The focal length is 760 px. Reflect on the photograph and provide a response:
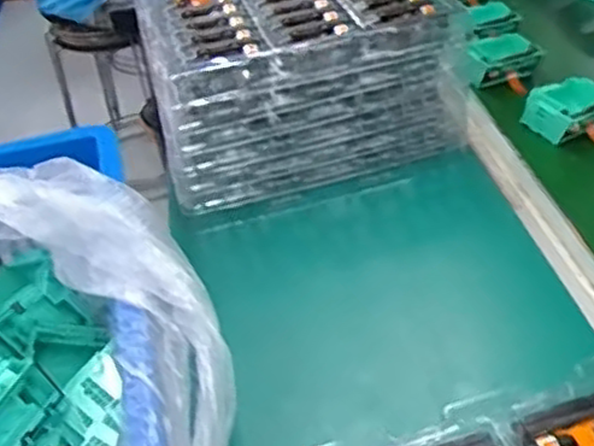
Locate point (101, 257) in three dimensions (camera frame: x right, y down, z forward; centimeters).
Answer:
(-14.1, 2.4, 57.1)

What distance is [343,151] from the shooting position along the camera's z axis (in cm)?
69.6

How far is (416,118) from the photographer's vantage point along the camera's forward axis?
27.44 inches

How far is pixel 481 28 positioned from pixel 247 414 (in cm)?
57.2

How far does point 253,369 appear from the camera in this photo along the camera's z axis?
585 millimetres

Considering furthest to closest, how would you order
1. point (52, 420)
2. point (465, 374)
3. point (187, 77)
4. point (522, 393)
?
point (187, 77) → point (52, 420) → point (465, 374) → point (522, 393)

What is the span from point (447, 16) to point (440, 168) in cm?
14.6

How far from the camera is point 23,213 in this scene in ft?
2.036

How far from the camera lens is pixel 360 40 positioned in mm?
654

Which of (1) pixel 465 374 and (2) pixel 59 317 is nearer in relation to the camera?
(1) pixel 465 374

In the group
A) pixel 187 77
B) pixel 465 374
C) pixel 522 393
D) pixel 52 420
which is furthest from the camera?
pixel 187 77

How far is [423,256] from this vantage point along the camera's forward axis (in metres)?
0.644

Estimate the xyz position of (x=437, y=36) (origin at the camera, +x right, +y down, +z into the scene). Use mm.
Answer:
(126, -166, 662)

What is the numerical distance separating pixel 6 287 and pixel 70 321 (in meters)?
0.087

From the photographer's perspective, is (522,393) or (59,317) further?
(59,317)

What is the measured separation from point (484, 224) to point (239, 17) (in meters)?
0.302

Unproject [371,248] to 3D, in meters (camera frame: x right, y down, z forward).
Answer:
(0.066, 0.022, 0.671)

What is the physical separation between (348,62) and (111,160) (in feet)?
0.885

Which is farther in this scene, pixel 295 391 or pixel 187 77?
pixel 187 77

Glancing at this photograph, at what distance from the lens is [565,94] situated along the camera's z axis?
76.0cm

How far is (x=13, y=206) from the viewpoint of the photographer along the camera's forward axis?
2.044 ft

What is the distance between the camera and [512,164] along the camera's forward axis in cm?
71.5

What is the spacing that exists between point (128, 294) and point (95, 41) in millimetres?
1379
